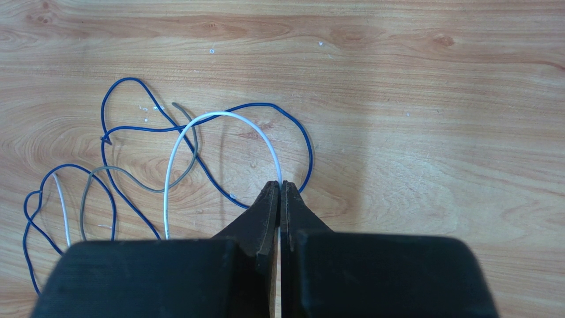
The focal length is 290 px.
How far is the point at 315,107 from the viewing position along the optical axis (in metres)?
0.166

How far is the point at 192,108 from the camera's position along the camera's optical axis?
0.188 m

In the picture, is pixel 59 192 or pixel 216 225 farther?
pixel 59 192

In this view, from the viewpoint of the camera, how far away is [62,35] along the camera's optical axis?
0.212 metres

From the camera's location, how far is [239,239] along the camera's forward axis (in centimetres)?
7.6

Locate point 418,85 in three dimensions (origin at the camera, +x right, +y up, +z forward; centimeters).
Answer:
(7.4, 3.9, 15.1)

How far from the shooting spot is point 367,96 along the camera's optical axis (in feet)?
0.518

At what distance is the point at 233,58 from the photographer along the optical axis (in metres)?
0.177

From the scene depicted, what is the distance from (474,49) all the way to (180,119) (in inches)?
6.85

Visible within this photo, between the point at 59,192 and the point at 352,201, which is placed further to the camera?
the point at 59,192

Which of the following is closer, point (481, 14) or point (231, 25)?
point (481, 14)

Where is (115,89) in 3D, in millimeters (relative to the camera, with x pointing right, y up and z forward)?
(-118, 49, 203)

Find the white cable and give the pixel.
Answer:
(220, 113)

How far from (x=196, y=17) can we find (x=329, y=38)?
8.7 centimetres

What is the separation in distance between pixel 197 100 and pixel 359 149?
108 mm

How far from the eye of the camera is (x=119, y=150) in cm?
20.6

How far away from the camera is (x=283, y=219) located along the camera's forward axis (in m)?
0.095

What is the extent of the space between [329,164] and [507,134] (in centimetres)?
9.0
